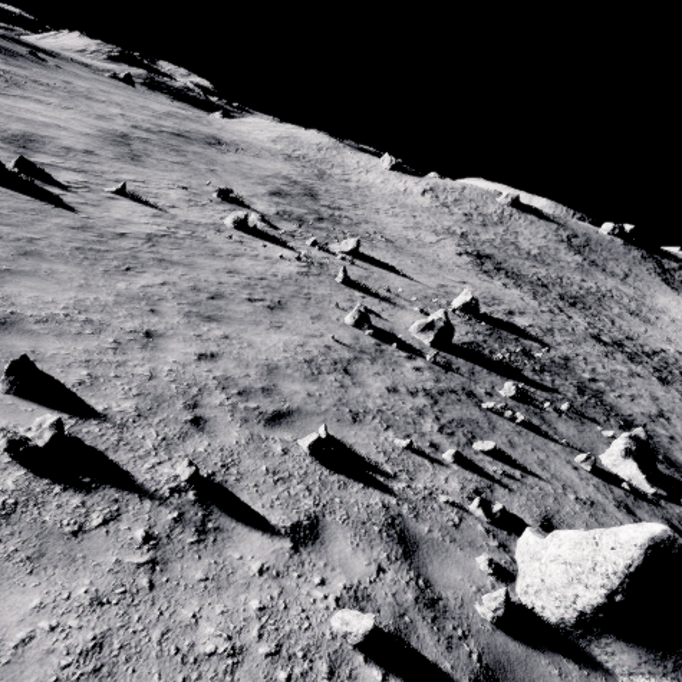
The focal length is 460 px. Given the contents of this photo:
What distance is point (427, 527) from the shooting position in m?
5.20

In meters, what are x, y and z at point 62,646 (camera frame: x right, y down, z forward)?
(-1.59, 1.75, 2.40)

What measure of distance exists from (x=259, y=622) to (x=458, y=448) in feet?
18.7

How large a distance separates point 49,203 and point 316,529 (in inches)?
608

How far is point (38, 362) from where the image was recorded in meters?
5.31

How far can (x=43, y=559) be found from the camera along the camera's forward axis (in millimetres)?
2864

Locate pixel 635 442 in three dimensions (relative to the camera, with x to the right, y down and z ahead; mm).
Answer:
(6796, 2406, 11152)

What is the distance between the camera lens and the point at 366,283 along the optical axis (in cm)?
2105

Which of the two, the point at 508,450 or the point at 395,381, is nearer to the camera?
the point at 508,450

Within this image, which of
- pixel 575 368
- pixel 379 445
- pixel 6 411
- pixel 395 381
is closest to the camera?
pixel 6 411

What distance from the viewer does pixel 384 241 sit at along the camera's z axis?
36.1 meters

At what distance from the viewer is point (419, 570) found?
4.39 m

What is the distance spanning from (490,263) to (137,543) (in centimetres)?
4739

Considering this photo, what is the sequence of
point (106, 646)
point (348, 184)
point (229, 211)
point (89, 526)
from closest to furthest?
point (106, 646), point (89, 526), point (229, 211), point (348, 184)

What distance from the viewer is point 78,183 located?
19629 mm

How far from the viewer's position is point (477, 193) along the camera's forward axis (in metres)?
81.3

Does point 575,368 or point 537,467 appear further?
point 575,368

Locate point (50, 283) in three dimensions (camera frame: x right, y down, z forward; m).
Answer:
(-5.33, -1.05, 8.10)

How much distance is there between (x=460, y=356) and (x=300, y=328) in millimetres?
6412

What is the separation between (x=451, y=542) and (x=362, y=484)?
1177 millimetres

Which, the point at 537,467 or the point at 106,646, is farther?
the point at 537,467

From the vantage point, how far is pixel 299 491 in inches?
192

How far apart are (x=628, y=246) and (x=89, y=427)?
303ft
